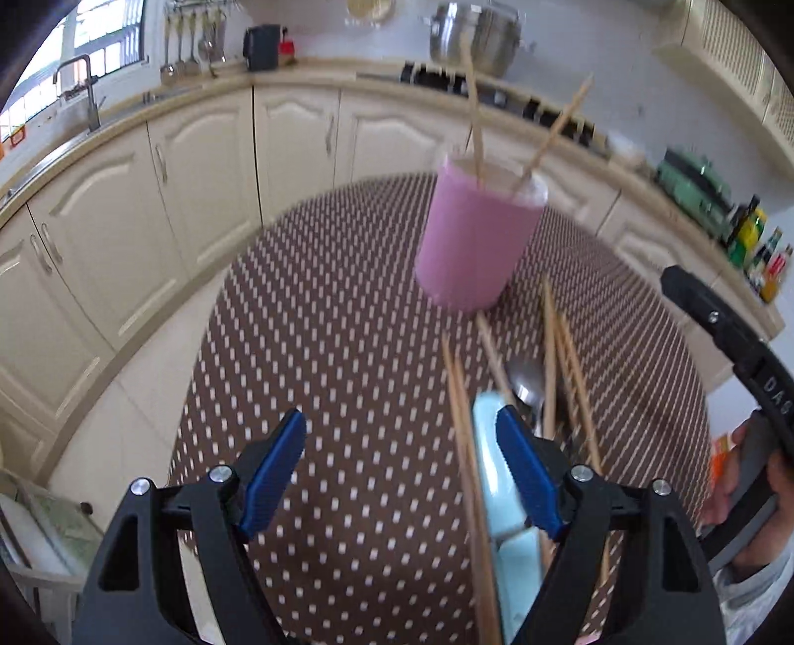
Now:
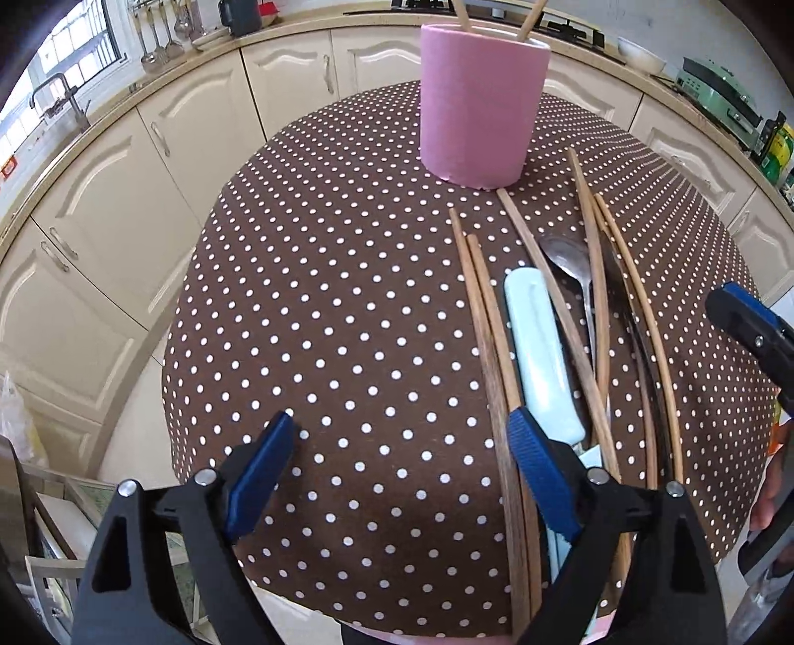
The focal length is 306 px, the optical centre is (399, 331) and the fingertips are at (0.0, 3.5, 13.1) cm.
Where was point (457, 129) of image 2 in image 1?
[454, 268]
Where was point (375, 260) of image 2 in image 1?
[371, 371]
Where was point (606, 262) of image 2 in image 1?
[558, 384]
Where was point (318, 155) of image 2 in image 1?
[326, 253]
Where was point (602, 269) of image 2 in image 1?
[553, 392]
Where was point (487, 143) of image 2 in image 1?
[476, 282]
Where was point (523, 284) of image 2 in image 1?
[489, 409]
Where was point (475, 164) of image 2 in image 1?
[462, 296]
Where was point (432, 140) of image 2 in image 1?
[428, 268]
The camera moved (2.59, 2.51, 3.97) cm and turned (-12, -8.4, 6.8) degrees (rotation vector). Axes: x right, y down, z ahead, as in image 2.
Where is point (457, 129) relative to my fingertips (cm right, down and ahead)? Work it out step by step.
Match in image 1: (454, 268)
Lens distortion: too large to triangulate
Depth ≈ 15.3 cm
Right of the camera ≈ 3.5 cm
Down from the camera ≈ -12.2 cm
Offset = (right, down, depth) - fingertips = (3.5, -12.2, 15.3) - (0.0, 3.5, 13.1) = (3.5, -15.7, 2.2) cm
Is that point where the fingertips would close? no
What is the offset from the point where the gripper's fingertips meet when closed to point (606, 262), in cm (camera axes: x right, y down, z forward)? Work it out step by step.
Match in image 1: (558, 384)
Lens distortion: too large to triangulate
Depth ≈ 14.8 cm
Right of the camera ≈ 12.3 cm
Down from the camera ≈ -4.1 cm
Offset = (right, down, depth) - fingertips = (12.3, -4.1, 14.8) - (0.0, 3.5, 13.1) = (12.3, -7.6, 1.7) cm
Is that point where the fingertips would close? no
